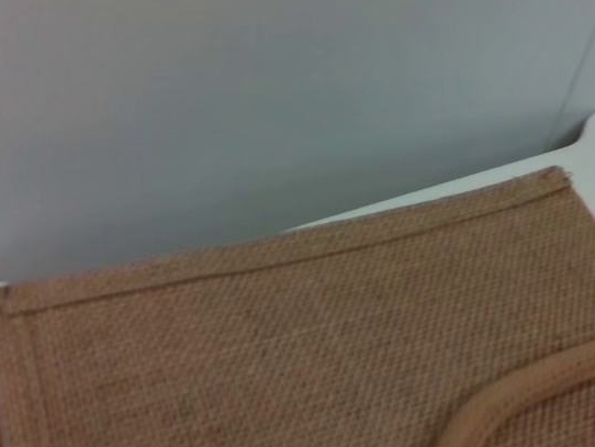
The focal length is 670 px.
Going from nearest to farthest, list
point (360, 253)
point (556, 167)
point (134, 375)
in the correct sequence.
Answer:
1. point (134, 375)
2. point (360, 253)
3. point (556, 167)

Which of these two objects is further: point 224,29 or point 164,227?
point 164,227

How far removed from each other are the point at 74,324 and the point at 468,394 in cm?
17.4

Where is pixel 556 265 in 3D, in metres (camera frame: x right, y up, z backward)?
(0.132, -0.021, -0.348)

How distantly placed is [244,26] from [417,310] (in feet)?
0.505

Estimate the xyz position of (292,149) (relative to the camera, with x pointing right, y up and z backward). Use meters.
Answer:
(-0.003, 0.040, -0.360)

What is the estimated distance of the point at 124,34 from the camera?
0.919 ft

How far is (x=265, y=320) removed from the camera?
304 millimetres

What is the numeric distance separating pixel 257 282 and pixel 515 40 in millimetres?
202

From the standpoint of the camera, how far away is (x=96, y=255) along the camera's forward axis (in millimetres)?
348

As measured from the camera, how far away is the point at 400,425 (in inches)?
11.00

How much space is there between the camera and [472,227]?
35.7 centimetres

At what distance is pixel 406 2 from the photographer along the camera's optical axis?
32.6cm

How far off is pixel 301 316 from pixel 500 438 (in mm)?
98

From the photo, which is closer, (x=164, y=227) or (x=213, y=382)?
(x=213, y=382)

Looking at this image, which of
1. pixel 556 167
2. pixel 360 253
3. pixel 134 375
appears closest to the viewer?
pixel 134 375

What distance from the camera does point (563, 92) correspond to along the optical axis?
0.434 m

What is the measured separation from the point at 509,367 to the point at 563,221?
104mm

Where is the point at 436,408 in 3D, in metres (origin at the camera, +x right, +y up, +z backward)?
(0.059, -0.078, -0.287)

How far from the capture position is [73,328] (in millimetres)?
289

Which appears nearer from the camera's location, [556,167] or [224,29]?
[224,29]

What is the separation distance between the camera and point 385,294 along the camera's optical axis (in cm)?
32.3
